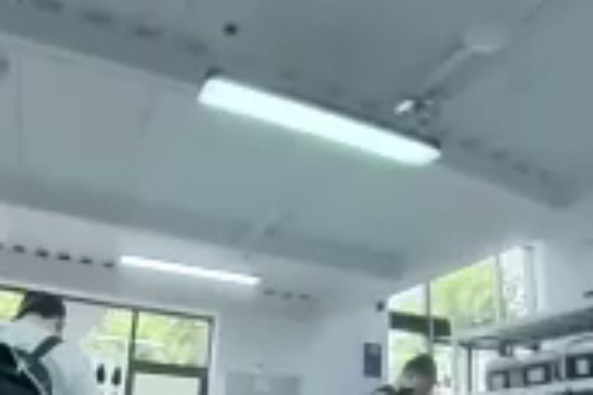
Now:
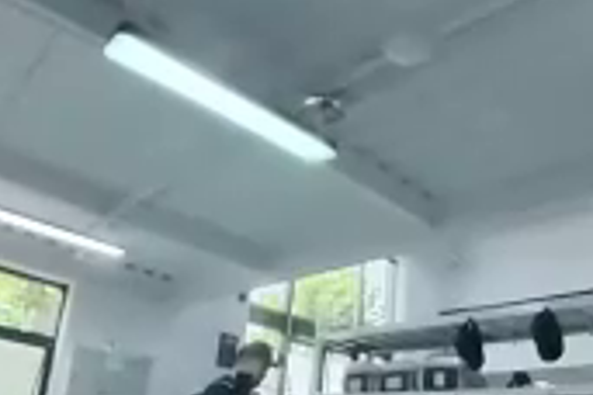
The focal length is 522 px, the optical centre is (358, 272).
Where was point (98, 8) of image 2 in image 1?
[186, 59]
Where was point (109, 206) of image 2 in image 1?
[238, 238]
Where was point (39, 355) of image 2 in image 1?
[195, 385]
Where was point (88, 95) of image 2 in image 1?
[197, 140]
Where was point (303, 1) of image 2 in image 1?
[377, 10]
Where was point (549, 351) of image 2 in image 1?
out of view
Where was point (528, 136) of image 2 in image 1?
out of view
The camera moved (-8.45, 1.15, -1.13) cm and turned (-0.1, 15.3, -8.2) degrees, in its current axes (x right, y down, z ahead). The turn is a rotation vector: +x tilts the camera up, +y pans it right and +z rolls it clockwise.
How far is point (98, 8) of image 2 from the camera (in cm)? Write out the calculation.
In image 1: (186, 59)
Lens distortion: too large to triangulate
Estimated depth ≈ 204.5 cm
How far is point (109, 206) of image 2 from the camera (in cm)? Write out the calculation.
In image 1: (238, 238)
Lens distortion: too large to triangulate
Estimated depth ≈ 392.6 cm
